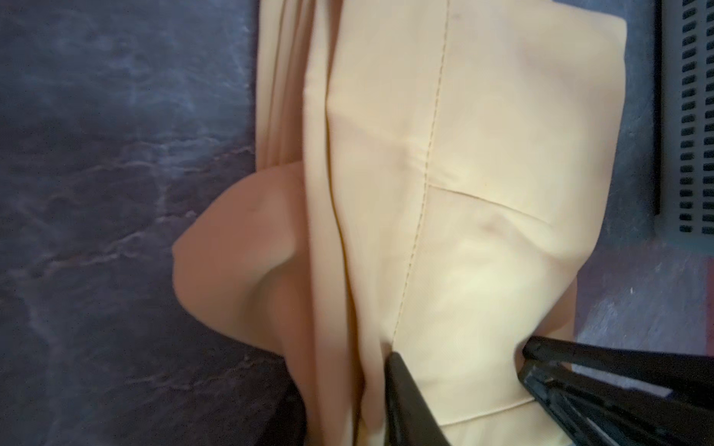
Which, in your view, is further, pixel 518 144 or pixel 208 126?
pixel 518 144

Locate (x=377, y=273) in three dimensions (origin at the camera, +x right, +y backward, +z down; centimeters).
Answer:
(0.7, -9.4, 1.7)

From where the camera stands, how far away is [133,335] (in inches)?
2.87

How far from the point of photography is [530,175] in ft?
0.375

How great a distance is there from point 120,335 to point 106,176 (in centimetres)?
4.2

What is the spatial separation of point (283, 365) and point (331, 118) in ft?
0.272

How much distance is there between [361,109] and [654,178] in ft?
1.157

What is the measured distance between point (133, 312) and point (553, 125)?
0.562 ft

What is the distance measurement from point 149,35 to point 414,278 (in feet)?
0.362

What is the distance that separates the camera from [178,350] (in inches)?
3.08

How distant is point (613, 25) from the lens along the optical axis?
5.27 inches

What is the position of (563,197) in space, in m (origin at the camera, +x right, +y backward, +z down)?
(0.098, -0.125, -0.011)

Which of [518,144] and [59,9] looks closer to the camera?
[59,9]

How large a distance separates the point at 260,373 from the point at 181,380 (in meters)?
0.024

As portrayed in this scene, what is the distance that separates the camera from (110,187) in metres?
0.069

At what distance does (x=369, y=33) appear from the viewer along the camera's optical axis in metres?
0.084

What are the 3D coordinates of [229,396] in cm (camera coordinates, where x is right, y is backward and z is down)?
(-4.3, -8.6, 5.4)

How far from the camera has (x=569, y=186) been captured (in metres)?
0.126

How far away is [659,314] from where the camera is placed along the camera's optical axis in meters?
0.294

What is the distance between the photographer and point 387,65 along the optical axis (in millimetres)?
87
